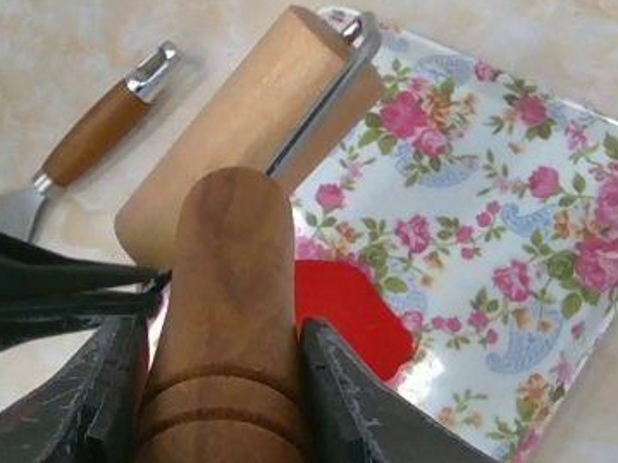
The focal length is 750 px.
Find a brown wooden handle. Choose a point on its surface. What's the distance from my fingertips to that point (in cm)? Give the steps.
Where the fingertips would meet: pixel (221, 331), depth ≈ 14.9 cm
Brown wooden handle: pixel (116, 112), depth ≈ 44.6 cm
Forward = object depth - fingertip depth = 44.6 - 14.9 = 29.7 cm
Right of the fingertips ≈ -7.1 cm
Down from the fingertips ≈ -9.0 cm
Distance = sqrt(forward^2 + right^2 + down^2) = sqrt(29.7^2 + (-7.1)^2 + (-9.0)^2) = 31.8 cm
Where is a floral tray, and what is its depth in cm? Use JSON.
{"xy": [496, 198], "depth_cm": 36.8}
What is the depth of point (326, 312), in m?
0.388
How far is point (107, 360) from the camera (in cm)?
11.5
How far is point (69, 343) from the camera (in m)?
0.453
